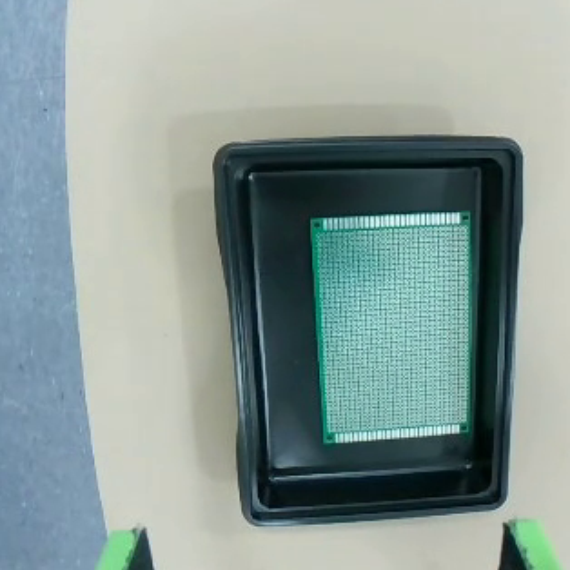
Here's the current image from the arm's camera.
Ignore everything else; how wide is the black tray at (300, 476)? 13.0cm.
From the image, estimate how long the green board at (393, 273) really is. 11.8cm.
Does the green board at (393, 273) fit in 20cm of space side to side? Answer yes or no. Yes.
